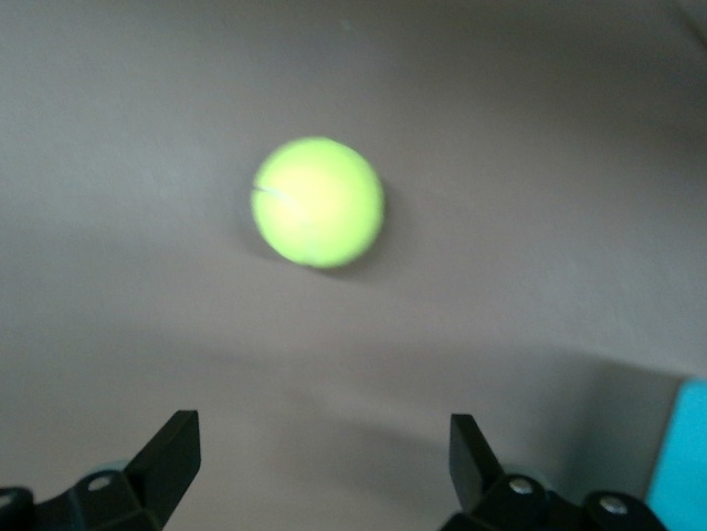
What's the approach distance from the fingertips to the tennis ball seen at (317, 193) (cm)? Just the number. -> 5.3
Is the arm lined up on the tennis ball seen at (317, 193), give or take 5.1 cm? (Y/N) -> N
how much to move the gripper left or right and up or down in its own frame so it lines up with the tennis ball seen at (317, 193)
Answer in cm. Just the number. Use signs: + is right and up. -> -0.7, 9.0
